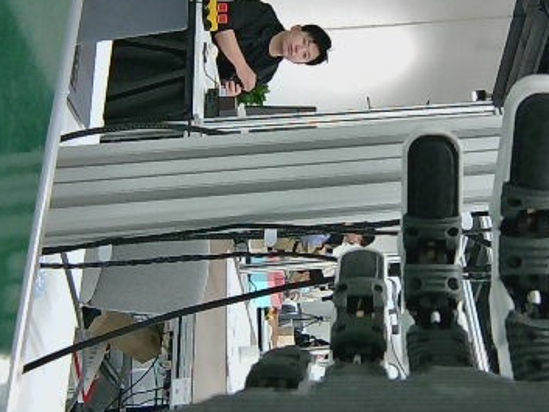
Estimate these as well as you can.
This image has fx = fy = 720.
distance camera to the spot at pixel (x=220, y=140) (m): 0.486
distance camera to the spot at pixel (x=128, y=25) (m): 1.141
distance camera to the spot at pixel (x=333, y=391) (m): 0.098
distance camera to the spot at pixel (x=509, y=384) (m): 0.100
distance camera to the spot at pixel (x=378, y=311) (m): 0.213
